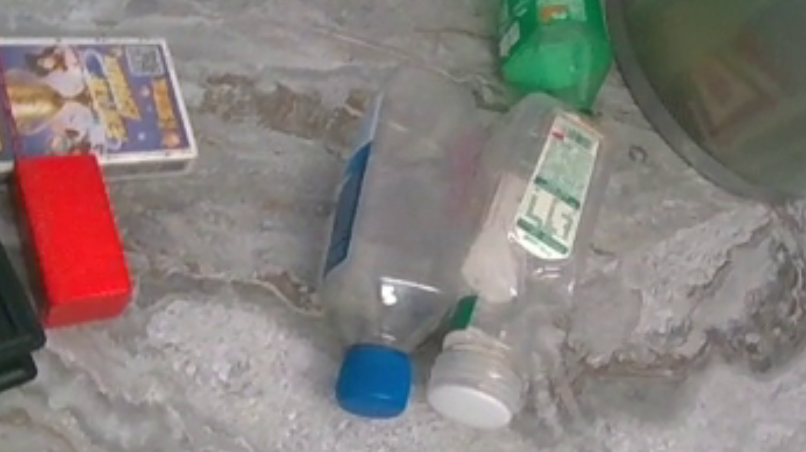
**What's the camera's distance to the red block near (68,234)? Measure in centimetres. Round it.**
~34 centimetres

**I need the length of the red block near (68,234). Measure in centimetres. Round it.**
~7 centimetres

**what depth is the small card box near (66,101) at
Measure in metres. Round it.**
~0.37 metres

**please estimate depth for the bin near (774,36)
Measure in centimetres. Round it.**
~49 centimetres

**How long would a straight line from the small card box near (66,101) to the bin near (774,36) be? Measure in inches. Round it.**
~14 inches

